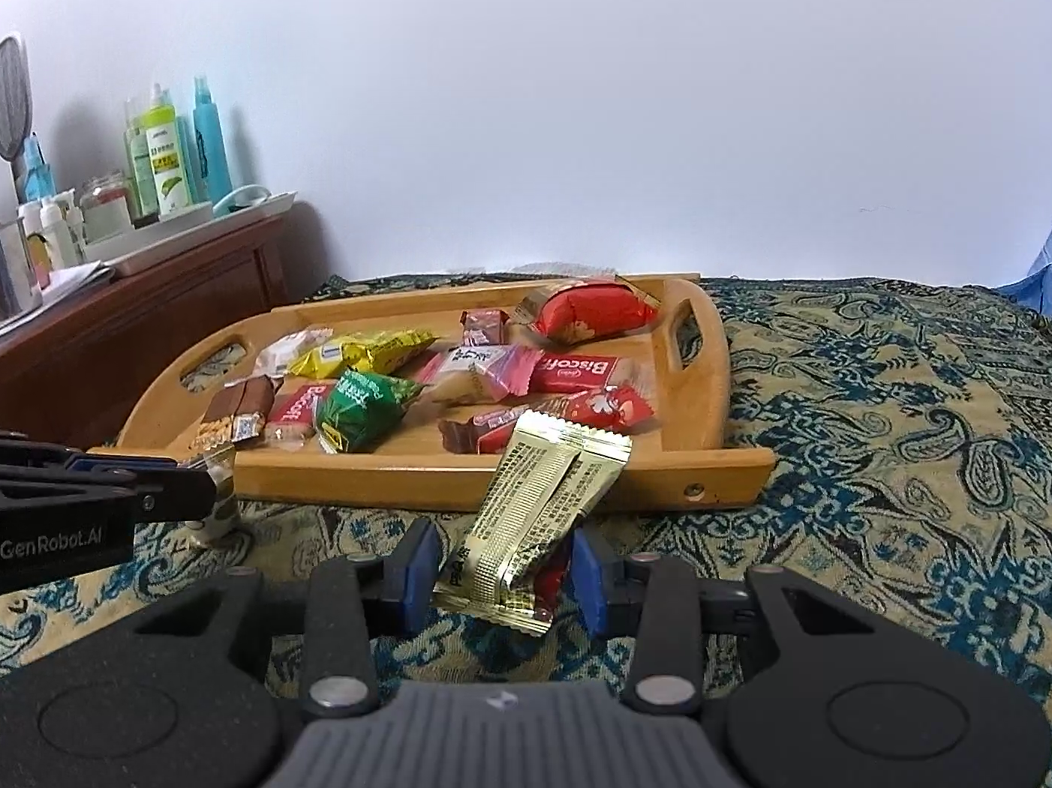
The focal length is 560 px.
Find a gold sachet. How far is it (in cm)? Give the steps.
Position in the image: (558, 468)
Endpoints: (486, 619), (578, 424)
Size in pixels = √((578 - 486)² + (619 - 424)²) = 216 px
Real size ≈ 5.9 cm
Distance = focal length · real size / size in pixels = 560 · 5.9 / 216 = 15.3 cm
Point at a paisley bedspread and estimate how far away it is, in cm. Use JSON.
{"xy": [938, 434], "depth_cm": 22.7}
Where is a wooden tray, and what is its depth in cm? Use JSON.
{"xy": [680, 468], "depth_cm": 19.9}
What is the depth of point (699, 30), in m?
0.461
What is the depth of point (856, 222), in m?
0.499
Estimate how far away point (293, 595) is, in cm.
8.4
